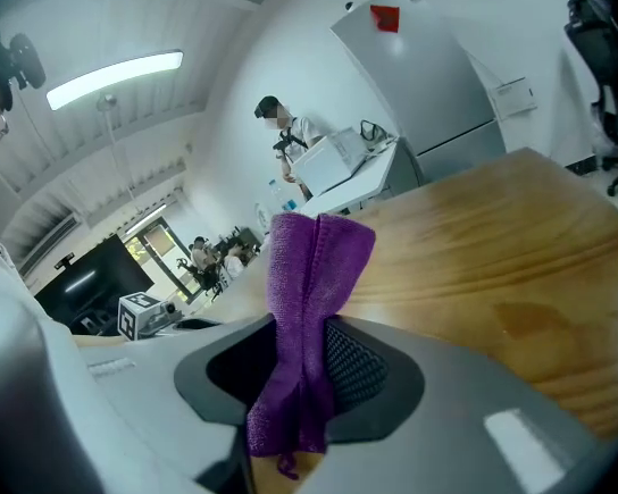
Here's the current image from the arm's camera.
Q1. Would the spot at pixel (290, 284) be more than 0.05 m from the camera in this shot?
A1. Yes.

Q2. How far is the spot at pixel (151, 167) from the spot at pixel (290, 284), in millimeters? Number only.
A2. 4195

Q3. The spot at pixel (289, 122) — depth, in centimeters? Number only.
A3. 132.4

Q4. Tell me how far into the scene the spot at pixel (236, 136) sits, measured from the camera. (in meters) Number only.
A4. 2.096

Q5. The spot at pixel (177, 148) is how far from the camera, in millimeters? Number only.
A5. 2562

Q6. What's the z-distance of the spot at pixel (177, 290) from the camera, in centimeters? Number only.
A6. 394.7

